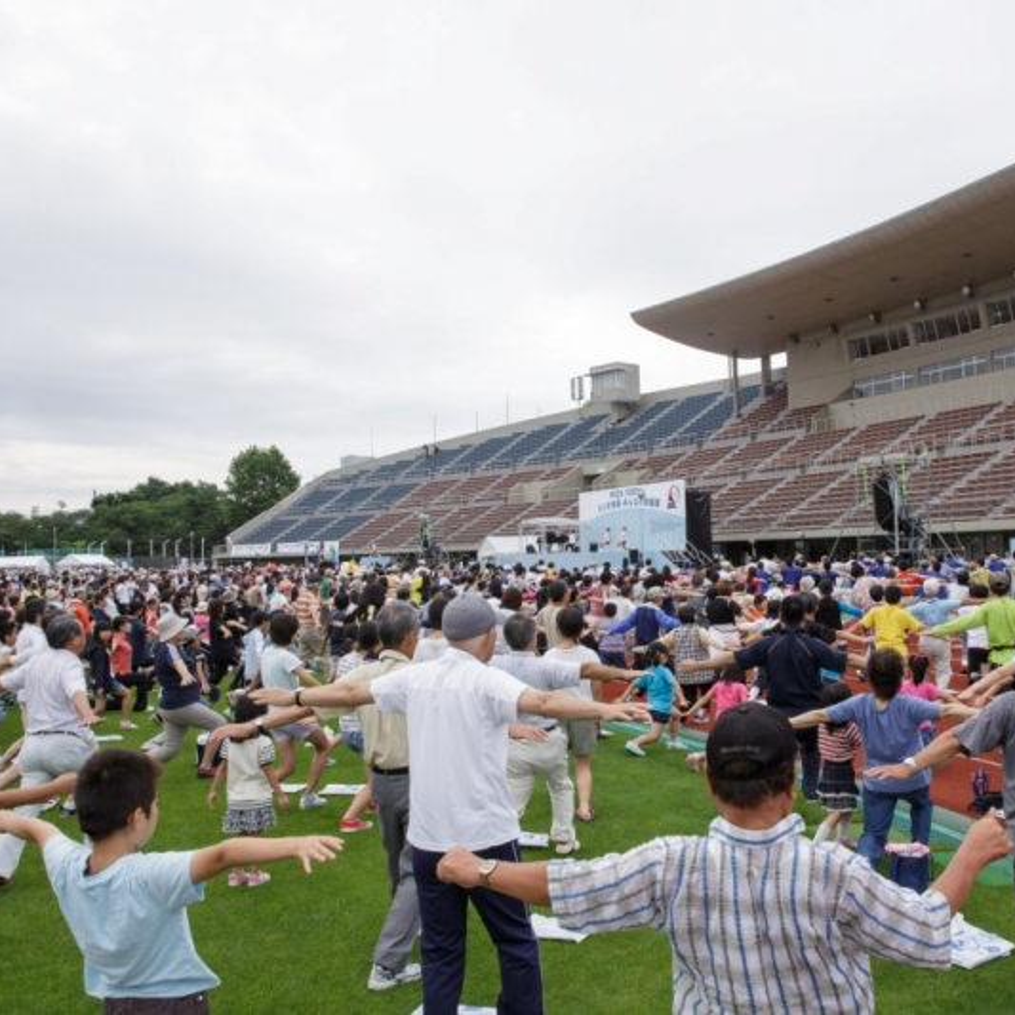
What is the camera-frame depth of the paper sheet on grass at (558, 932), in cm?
510.2
